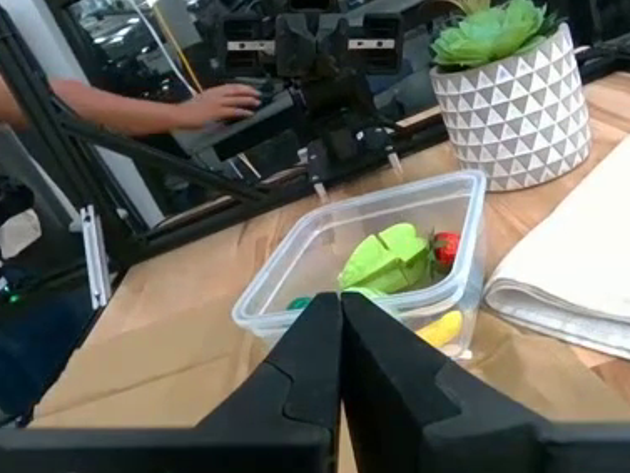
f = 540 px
Q1. What depth would a depth sensor at the camera report for the spot at (360,184)? Report lengths in inches. Return JSON.
A1. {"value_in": 28.5}

Q2. What depth would a depth sensor at the camera report for the spot at (478,335)? Report lengths in inches. Return JSON.
A2. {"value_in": 13.9}

Q3. What depth would a depth sensor at the camera report for the spot at (610,380)? Report lengths in inches. Return JSON.
A3. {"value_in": 11.7}

Q4. What depth would a depth sensor at the camera report for the spot at (10,45)? Report lengths in inches. Return JSON.
A4. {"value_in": 26.7}

Q5. What depth would a depth sensor at the camera report for the spot at (569,300)? Report lengths in inches. Return JSON.
A5. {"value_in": 13.3}

Q6. What depth would a depth sensor at the camera report for the spot at (453,291)? Report lengths in inches. Return JSON.
A6. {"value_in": 12.3}

